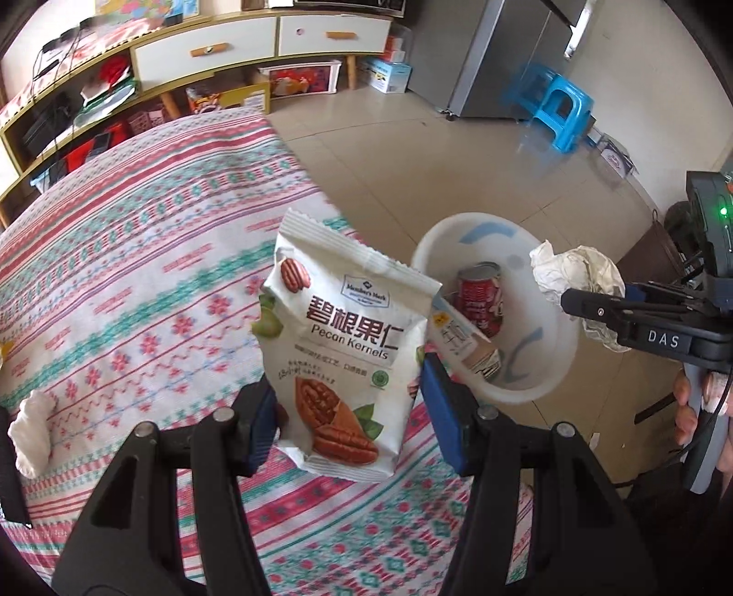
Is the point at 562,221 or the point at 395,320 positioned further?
the point at 562,221

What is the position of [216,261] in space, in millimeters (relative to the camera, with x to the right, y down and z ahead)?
(-96, -19, 178)

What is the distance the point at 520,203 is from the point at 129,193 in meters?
1.028

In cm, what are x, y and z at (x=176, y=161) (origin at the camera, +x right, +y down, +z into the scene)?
(-17.9, -12.8, 22.1)

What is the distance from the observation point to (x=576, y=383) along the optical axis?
0.529 m

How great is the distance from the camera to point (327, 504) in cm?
11.8

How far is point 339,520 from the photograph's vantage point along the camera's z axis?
11.4cm

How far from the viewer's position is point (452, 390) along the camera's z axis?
0.088 metres

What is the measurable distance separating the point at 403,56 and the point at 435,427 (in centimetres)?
145.2

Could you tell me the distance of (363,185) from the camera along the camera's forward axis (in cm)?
71.0

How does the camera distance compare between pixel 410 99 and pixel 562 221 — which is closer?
pixel 562 221

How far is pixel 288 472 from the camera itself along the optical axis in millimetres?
124

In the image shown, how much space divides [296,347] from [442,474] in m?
0.122

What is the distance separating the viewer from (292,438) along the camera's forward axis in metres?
0.092

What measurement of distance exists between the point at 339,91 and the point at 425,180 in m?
0.666

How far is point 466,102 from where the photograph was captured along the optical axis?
0.920 metres

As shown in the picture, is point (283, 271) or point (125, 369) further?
point (125, 369)

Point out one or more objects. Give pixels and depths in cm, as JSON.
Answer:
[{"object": "pecan bag", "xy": [341, 348], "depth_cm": 10.9}, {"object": "table", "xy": [137, 256], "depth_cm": 16.9}]
